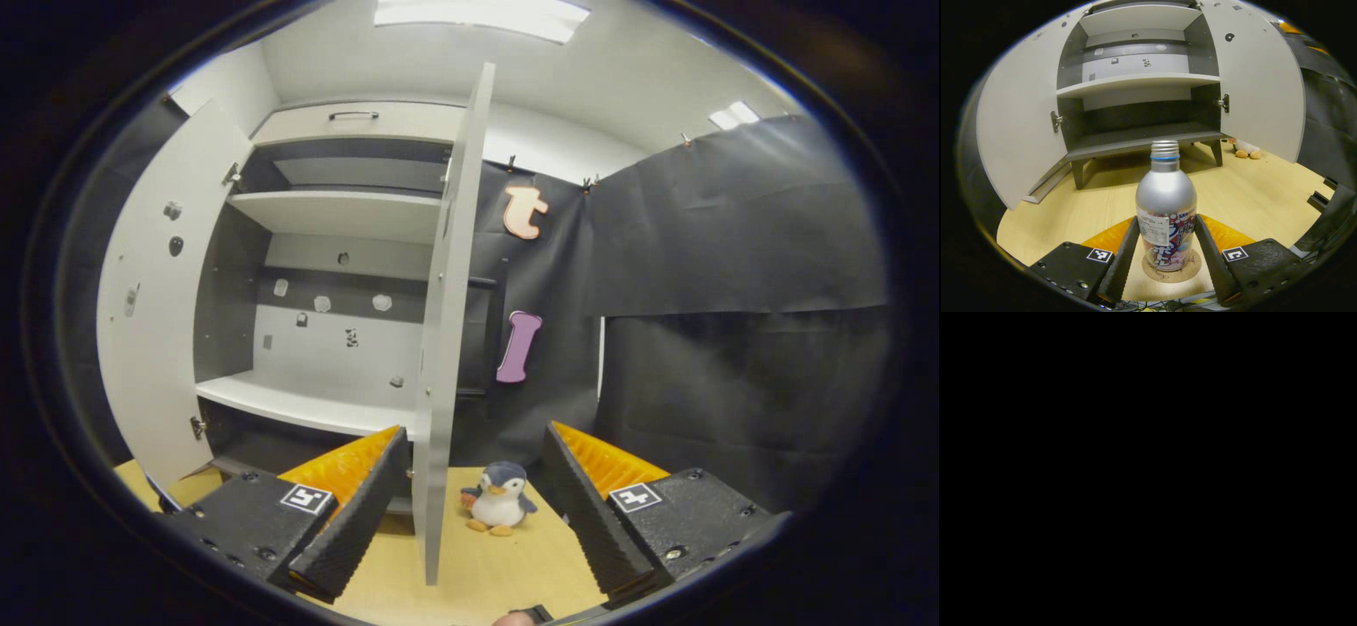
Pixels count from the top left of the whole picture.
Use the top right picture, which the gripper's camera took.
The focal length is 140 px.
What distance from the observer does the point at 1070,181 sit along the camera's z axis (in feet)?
1.40

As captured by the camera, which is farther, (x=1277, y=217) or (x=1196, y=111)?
(x=1196, y=111)

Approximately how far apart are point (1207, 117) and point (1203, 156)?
6.32 inches

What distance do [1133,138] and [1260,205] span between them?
37.3cm

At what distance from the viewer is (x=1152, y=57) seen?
0.47 meters

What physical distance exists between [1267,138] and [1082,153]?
0.41 m

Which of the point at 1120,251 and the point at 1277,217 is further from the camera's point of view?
the point at 1277,217

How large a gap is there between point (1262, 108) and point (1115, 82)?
33.2cm

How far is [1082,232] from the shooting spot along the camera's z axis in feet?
0.74

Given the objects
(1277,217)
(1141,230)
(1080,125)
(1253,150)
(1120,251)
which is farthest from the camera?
(1080,125)

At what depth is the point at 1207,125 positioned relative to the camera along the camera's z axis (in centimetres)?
41.8

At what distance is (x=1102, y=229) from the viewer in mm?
238

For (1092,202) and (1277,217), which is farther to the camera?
(1092,202)

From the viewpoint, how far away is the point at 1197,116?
0.47 meters

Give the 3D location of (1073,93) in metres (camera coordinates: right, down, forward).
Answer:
(-0.209, -0.188, 0.297)

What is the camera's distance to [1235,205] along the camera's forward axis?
24.0 cm

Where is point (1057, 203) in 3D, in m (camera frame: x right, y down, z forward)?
(-0.273, 0.150, 0.319)

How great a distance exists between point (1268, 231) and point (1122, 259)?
0.26 meters

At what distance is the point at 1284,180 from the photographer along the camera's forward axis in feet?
0.83

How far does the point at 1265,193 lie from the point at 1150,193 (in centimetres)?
32.4

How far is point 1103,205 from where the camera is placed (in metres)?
0.31

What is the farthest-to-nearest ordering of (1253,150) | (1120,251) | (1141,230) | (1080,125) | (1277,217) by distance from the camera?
(1080,125) > (1253,150) > (1277,217) > (1141,230) > (1120,251)

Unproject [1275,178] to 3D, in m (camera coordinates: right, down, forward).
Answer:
(0.366, 0.076, 0.276)
